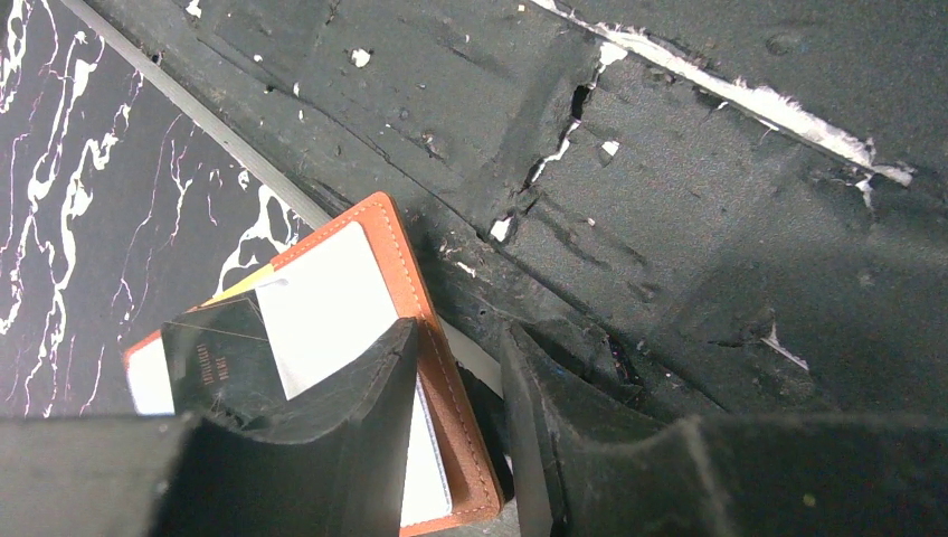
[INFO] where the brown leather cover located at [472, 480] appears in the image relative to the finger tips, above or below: below
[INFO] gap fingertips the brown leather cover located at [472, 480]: 4.4 cm
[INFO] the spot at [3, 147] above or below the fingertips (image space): above
